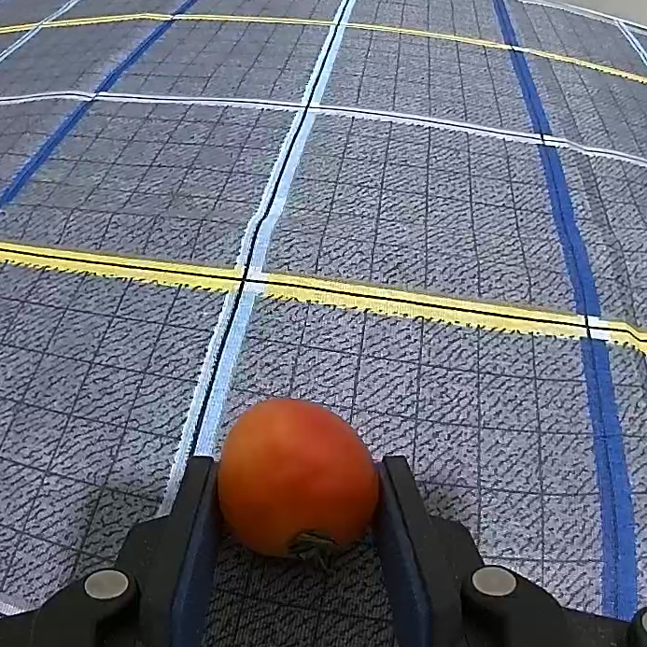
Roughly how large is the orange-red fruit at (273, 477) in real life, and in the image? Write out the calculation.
Real size ~ 2.9 cm
Edges: (217, 488), (371, 460)
Size in the image = sqrt((371 - 217)**2 + (488 - 460)**2) = 157 px
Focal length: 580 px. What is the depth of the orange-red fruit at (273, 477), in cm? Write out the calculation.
Depth = focal length * real size / size in the image = 580 * 2.9 / 157 = 10.7 cm
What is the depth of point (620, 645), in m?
0.064
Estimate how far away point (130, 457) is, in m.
0.133
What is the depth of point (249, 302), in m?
0.164
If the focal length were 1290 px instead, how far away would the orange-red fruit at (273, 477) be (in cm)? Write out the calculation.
Depth = focal length * real size / size in the image = 1290 * 2.9 / 157 = 23.8 cm
